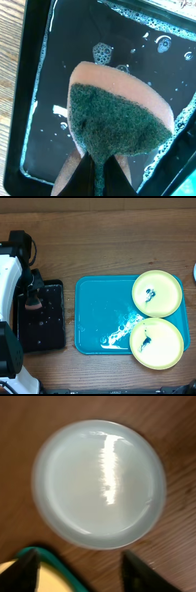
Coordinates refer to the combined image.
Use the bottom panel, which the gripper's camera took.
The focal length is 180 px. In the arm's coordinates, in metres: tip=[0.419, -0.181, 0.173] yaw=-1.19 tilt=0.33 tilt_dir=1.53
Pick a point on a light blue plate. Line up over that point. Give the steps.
Light blue plate: pixel (98, 482)
Where the gripper would land: (116, 484)
Offset right in the picture ≈ -0.027 m
Offset up in the picture ≈ 0.000 m
Picture right, in the arm's axes = (cos(yaw), sin(yaw)) = (cos(-1.19), sin(-1.19)) = (0.372, -0.928)
Picture up, in the arm's axes = (-sin(yaw), cos(yaw)) = (0.928, 0.372)
Move = offset right × picture right + offset up × picture up = -0.027 × (0.372, -0.928) + 0.000 × (0.928, 0.372) = (-0.010, 0.025) m
New position = tip + move = (0.419, -0.181) + (-0.010, 0.025) = (0.409, -0.156) m
Length of the move = √((-0.010)² + 0.025²) = 0.027 m
Lined up to begin with (within 0.02 m)? 0.027 ≥ 0.02, so no
